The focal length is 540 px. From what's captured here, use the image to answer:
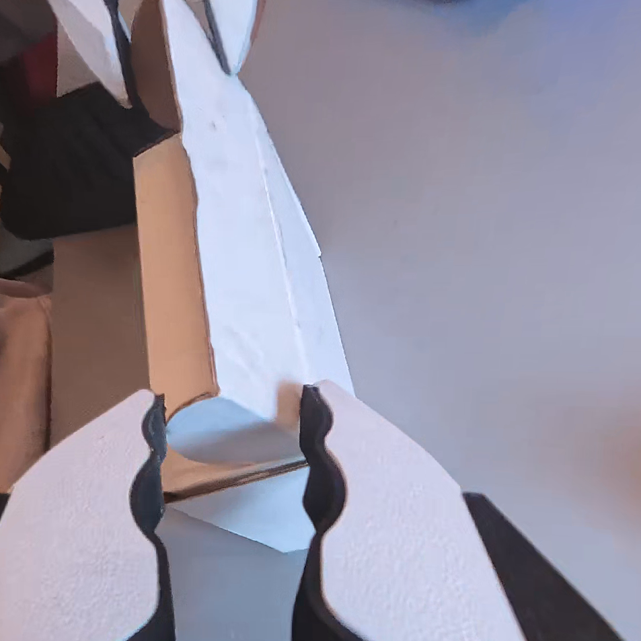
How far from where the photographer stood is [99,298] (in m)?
0.35

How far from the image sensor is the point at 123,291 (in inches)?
13.72

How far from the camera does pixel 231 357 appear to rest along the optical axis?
0.13 m

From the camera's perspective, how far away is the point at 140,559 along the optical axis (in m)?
0.07

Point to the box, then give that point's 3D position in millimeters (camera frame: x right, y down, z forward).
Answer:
(256, 274), at (-20, -11, 159)

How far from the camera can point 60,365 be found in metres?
0.33

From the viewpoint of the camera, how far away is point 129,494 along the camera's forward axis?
8.4 cm
